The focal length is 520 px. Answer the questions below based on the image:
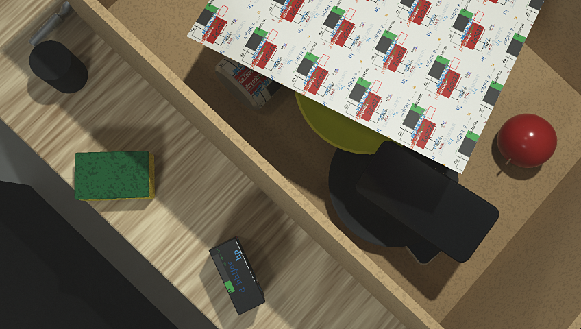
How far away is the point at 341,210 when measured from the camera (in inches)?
25.11

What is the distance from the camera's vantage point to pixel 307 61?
509mm

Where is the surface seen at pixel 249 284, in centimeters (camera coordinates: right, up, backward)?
(-4.6, -13.1, -57.2)

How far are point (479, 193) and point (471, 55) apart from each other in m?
0.237

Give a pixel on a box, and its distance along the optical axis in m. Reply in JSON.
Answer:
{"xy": [237, 275], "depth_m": 0.572}

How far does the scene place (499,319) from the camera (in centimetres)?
55.2

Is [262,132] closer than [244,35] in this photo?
No

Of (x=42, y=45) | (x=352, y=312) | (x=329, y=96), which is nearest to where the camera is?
(x=329, y=96)

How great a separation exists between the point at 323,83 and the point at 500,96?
318mm

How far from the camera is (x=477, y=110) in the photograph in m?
0.494

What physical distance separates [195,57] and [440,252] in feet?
1.317

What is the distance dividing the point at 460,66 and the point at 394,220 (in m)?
0.225

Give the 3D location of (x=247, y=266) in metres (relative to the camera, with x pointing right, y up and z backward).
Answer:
(-0.047, -0.113, -0.574)

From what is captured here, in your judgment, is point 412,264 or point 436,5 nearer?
point 436,5

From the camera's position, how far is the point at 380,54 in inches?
20.07

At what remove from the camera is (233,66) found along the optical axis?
60.1 cm

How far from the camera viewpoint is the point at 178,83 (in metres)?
0.447

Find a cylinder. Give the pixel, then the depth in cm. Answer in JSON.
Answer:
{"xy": [58, 66], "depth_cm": 59.6}

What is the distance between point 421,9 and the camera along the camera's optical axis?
0.521 metres

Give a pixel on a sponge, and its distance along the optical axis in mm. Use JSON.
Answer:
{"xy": [114, 175], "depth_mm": 610}
